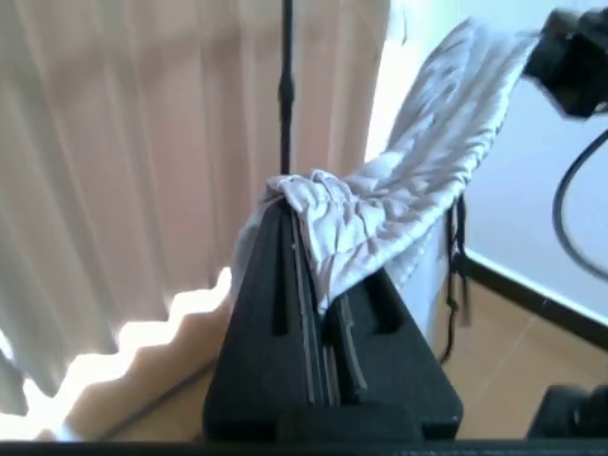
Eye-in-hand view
- What's the camera depth reading for point column 70, row 139?
- around 2.8 feet
- In terms of distance to the camera, which is greater: point column 28, row 274 or point column 333, row 155?
- point column 333, row 155
- Distance between point column 537, row 266 and point column 259, row 101 please
- around 3.5 feet
- Tell me which of point column 259, row 101 and point column 479, row 241 is more distant from the lens.
- point column 479, row 241
- Which is further into the scene, point column 84, row 29 or point column 537, row 266?
- point column 537, row 266
